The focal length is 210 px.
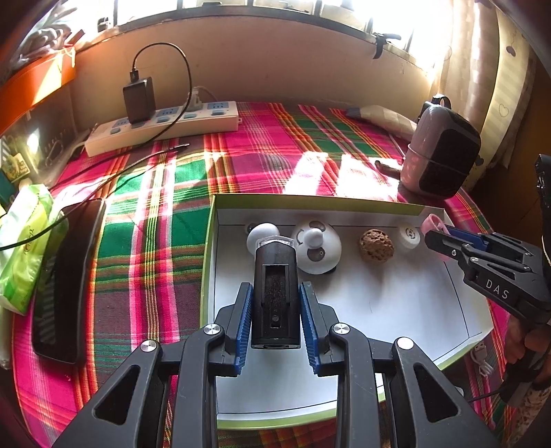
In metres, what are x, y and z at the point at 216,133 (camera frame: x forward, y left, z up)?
(0.268, 0.083, 0.142)

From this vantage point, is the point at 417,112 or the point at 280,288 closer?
the point at 280,288

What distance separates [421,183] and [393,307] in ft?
0.574

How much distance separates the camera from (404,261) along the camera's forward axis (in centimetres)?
17.4

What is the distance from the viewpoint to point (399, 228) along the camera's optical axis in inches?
6.81

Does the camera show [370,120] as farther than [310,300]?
Yes

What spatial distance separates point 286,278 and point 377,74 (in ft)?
1.825

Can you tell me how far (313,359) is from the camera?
0.227 ft

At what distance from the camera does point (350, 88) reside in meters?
0.400

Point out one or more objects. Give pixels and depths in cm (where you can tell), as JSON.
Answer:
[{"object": "black phone", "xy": [65, 279]}, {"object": "white cable", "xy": [482, 355]}, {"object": "power strip", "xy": [161, 127], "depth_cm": 23.8}, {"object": "small white round lid", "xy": [409, 236], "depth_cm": 17.0}, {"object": "white ball", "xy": [263, 232], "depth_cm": 14.5}, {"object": "walnut", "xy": [376, 244], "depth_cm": 15.2}]

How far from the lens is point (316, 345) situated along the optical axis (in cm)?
7.1

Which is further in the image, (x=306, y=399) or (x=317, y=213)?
(x=317, y=213)

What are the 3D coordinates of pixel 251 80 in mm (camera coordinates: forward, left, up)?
(352, 50, 318)

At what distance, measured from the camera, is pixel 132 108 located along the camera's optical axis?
21.4 cm

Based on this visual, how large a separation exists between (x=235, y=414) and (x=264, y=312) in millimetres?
71

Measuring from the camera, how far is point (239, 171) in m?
0.221

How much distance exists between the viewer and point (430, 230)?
159 mm

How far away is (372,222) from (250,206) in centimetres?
11.5
